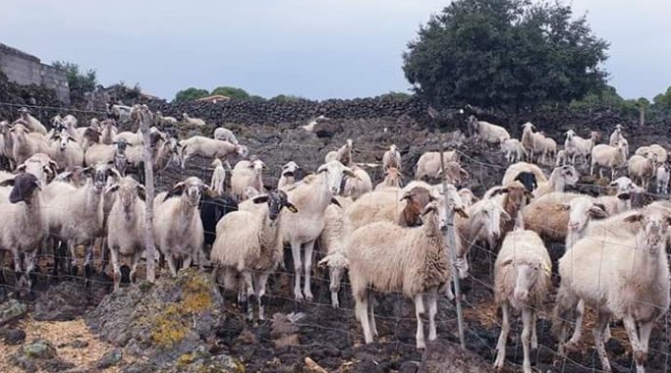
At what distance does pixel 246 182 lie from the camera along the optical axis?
18.1m

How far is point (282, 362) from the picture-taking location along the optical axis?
802cm

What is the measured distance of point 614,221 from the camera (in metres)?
9.54

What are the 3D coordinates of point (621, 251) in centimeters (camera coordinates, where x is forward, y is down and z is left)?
(806, 72, -315)

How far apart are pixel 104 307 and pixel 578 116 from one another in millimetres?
39184

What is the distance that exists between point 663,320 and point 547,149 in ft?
77.7

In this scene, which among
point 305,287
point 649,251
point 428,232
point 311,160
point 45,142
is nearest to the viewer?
point 649,251

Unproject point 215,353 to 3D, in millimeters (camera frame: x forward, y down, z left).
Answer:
(8038, 1821, 1302)

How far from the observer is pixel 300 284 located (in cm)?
1151

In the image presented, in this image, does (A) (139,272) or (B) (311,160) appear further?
(B) (311,160)

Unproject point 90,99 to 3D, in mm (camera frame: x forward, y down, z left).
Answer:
(39303, -4635, 13029)

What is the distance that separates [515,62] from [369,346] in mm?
31581

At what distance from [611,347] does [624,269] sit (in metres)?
1.59

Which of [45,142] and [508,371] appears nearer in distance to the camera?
[508,371]

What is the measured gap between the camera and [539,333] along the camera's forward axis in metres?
9.53

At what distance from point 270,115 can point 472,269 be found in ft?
113

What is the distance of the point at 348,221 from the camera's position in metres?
12.2

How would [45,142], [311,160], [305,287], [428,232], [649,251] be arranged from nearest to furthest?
[649,251], [428,232], [305,287], [45,142], [311,160]

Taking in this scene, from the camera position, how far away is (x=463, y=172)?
16081 mm

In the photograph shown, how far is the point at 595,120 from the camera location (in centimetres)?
4322

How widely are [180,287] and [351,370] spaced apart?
2.43 m

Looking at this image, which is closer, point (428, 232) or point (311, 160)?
point (428, 232)

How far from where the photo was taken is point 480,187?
19.1m
